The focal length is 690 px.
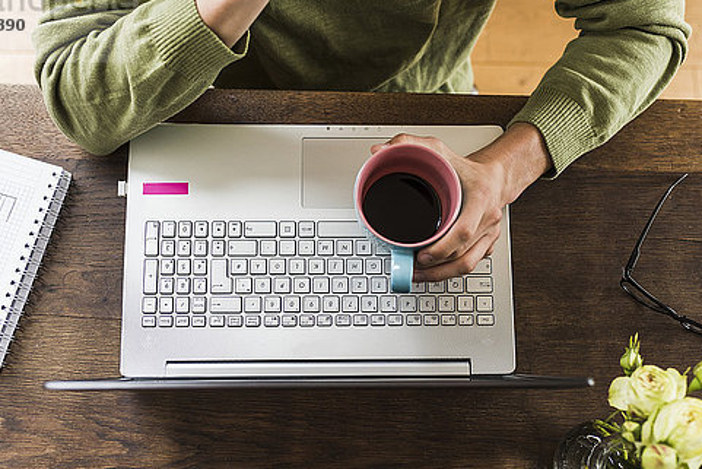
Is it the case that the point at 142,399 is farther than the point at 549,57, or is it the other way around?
the point at 549,57

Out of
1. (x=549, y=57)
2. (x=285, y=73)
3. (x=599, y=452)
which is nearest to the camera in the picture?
(x=599, y=452)

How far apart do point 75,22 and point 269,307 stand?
0.36 metres

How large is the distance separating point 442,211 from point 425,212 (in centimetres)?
2

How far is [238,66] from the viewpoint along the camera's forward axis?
0.98 meters

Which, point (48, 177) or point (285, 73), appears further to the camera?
point (285, 73)

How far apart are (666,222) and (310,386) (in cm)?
47

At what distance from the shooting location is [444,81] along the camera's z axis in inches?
42.3

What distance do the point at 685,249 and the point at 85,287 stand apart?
704 millimetres

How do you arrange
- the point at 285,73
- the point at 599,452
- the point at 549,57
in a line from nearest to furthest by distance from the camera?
the point at 599,452
the point at 285,73
the point at 549,57

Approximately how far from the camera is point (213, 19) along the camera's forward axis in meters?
0.67

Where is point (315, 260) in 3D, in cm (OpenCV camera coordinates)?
(-4, 3, 76)

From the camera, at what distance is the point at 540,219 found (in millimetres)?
816

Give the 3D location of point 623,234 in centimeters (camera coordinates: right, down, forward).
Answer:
(33, 0, 82)

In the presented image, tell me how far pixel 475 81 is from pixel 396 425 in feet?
3.43

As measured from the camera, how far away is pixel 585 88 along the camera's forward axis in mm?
779

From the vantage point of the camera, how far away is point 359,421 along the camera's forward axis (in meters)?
0.76

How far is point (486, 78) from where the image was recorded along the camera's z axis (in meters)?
1.61

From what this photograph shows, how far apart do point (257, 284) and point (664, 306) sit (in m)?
0.47

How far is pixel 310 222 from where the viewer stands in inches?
30.5

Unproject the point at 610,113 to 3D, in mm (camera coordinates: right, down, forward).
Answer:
(295, -137, 778)

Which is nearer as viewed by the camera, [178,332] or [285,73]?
[178,332]

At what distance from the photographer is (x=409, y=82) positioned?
1.04m
